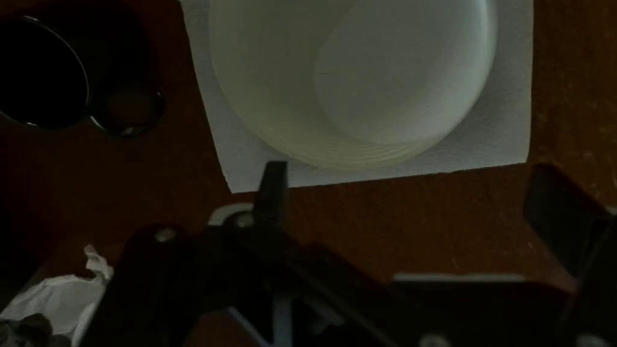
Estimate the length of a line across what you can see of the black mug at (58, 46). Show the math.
Actual span ~ 8.5 cm
Endpoints: (48, 3), (76, 122)
Span in pixels = sqrt((76 - 48)**2 + (122 - 3)**2) = 122 px
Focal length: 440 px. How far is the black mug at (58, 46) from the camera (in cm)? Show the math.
Distance = focal length * actual span / span in pixels = 440 * 8.5 / 122 = 30.7 cm
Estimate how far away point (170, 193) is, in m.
0.450
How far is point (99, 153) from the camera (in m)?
0.435
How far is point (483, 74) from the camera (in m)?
0.344
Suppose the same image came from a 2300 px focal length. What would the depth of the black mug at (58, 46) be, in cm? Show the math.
Distance = focal length * actual span / span in pixels = 2300 * 8.5 / 122 = 160.2 cm
